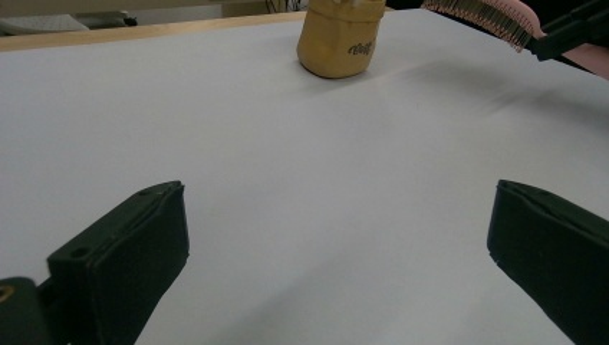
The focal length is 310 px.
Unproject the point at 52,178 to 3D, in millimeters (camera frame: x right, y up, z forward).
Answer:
(-151, -4, 185)

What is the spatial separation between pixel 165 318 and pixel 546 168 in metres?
0.306

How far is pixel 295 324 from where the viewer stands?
142 mm

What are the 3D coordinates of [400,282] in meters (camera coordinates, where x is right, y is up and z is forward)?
(0.051, -0.058, 0.166)

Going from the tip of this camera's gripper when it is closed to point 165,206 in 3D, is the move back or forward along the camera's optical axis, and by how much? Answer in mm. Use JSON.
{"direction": "back", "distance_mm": 36}

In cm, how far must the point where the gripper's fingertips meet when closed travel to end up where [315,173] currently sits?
10.8

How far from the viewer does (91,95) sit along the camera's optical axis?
25.4cm

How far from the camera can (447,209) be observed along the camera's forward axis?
0.696 feet

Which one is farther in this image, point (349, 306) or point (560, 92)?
point (560, 92)

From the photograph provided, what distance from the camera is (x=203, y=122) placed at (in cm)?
24.6

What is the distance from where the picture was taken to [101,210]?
173 mm

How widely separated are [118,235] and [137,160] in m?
0.162

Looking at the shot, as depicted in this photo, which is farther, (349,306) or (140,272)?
(349,306)

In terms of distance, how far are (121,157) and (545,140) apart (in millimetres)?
371

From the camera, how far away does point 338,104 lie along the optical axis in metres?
0.297

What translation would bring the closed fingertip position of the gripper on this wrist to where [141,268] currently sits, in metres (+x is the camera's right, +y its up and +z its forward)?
(-0.045, -0.013, -0.046)

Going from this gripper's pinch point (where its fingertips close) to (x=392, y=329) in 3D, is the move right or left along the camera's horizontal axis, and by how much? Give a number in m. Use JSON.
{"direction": "right", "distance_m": 0.032}

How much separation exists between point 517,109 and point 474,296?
26.7 centimetres

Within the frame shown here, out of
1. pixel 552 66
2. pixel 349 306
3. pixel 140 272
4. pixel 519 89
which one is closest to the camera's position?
pixel 140 272

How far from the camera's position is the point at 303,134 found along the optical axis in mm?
254

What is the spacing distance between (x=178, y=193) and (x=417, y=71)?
1.224 ft

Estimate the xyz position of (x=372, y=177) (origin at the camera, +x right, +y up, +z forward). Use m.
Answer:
(0.049, -0.003, 0.226)

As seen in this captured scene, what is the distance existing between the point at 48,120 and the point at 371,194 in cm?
23.7

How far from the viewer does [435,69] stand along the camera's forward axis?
1.304 ft

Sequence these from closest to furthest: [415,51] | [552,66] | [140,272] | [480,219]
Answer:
[140,272] < [480,219] < [415,51] < [552,66]

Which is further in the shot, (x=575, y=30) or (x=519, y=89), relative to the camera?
(x=519, y=89)

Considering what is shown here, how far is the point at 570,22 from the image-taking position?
0.320 meters
